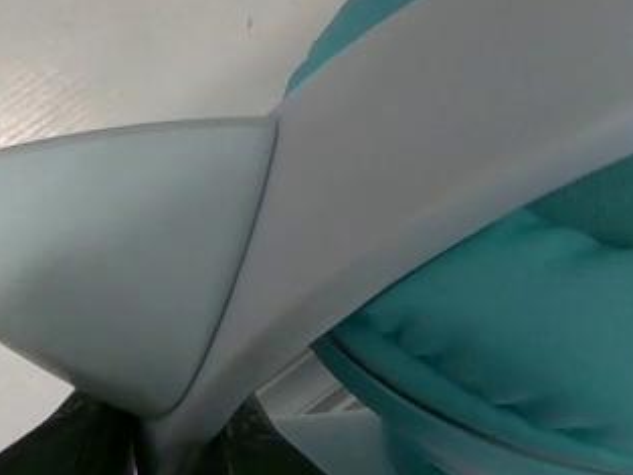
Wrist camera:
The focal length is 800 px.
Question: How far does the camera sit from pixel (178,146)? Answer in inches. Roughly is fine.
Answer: 4

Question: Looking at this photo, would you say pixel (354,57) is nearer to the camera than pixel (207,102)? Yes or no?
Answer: yes

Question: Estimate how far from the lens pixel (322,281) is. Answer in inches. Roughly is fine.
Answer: 4

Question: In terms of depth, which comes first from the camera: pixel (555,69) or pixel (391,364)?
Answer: pixel (555,69)

